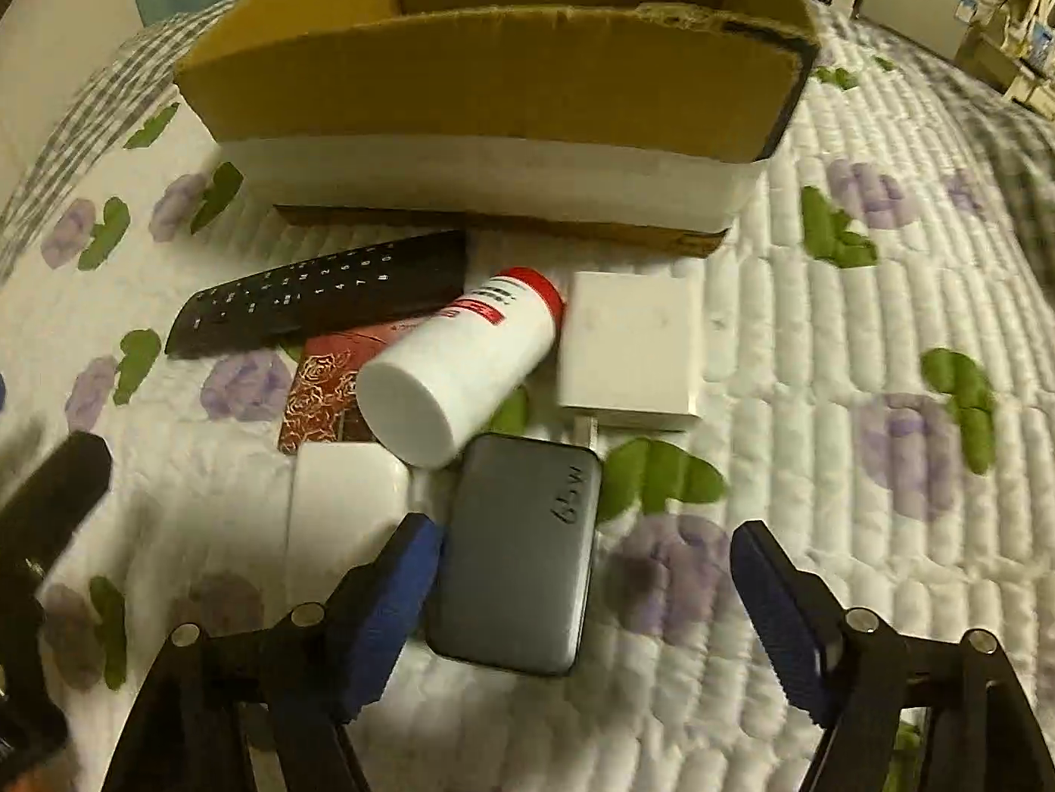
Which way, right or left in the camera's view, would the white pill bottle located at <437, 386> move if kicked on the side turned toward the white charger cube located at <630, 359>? left
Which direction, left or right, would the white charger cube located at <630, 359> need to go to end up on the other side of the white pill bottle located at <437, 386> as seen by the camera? left
